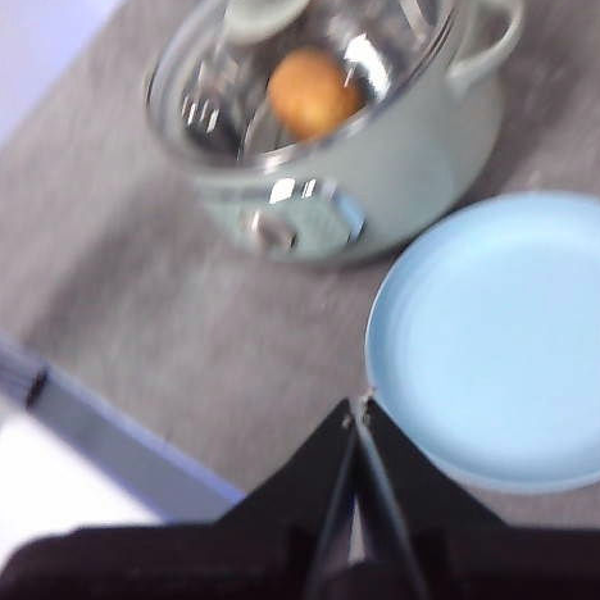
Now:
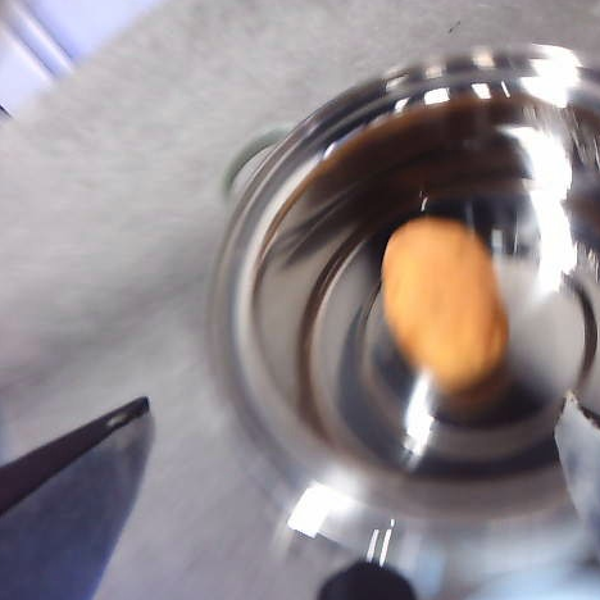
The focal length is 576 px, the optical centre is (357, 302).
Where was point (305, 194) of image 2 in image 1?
[201, 63]
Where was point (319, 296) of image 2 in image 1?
[237, 139]
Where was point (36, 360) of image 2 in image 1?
[51, 312]
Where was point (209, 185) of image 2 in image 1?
[144, 153]
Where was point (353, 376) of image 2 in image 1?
hidden
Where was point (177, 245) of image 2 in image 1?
[133, 197]
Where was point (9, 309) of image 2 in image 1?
[18, 294]
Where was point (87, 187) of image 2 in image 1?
[51, 196]
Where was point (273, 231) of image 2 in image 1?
[187, 87]
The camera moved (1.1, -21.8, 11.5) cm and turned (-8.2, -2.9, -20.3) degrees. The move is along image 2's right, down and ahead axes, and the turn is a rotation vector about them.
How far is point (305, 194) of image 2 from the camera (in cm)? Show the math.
In image 1: (201, 63)
Lens distortion: small
Without the rotation = (201, 63) rotated by (8.2, 2.9, 20.3) degrees = (334, -75)
Shift in y = -75 - 194 = -269 px
Pixels from centre = -75 - 302 = -377 px
Depth = (focal length * move down - pixels from centre * move ahead) / shift = (576 * (-21.8) - (-377) * 11.5) / (-269) = (-12556.8 - (-4335.5)) / (-269) = -8221.3 / (-269) = 30.6 cm
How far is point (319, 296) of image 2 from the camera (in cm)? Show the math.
In image 1: (237, 139)
Lens distortion: small
Without the rotation = (237, 139) rotated by (8.2, 2.9, 20.3) degrees = (342, 20)
Shift in y = 20 - 296 = -276 px
Pixels from centre = 20 - 302 = -282 px
Depth = (focal length * move down - pixels from centre * move ahead) / shift = (576 * (-21.8) - (-282) * 11.5) / (-276) = (-12556.8 - (-3243)) / (-276) = -9313.8 / (-276) = 33.7 cm
